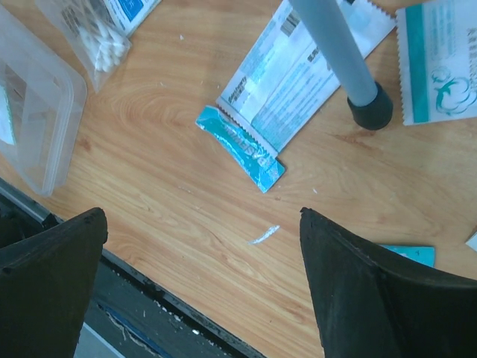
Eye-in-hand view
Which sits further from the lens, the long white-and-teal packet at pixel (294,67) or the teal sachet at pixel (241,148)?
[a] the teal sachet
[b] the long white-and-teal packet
a
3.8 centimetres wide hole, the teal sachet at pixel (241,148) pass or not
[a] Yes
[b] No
a
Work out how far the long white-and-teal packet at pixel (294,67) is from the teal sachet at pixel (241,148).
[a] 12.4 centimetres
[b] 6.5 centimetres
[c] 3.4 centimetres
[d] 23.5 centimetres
b
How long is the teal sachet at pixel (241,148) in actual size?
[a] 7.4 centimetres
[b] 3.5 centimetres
a
